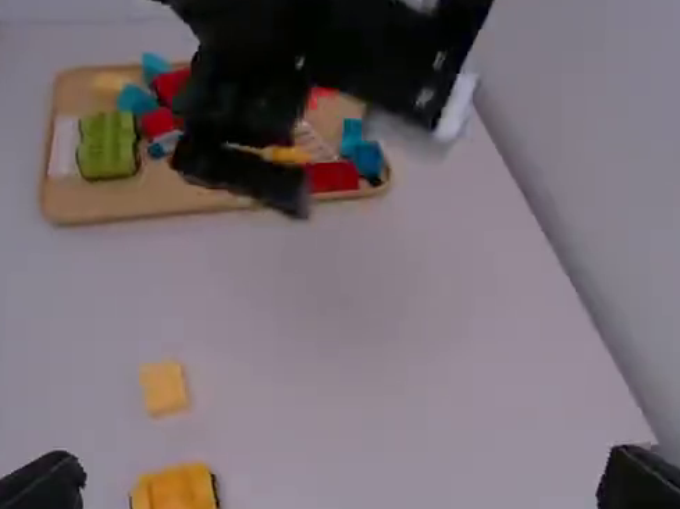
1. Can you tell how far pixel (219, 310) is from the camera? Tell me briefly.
The distance from the camera to pixel (219, 310) is 50.8 centimeters.
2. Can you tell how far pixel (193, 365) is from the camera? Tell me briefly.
The distance from the camera to pixel (193, 365) is 47.0 centimeters.
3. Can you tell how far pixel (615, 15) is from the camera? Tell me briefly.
The distance from the camera to pixel (615, 15) is 51.6 centimeters.
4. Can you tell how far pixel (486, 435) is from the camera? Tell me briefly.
The distance from the camera to pixel (486, 435) is 45.6 centimeters.
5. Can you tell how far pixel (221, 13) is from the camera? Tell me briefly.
The distance from the camera to pixel (221, 13) is 21.8 centimeters.
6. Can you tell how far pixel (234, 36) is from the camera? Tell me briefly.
The distance from the camera to pixel (234, 36) is 22.9 centimeters.
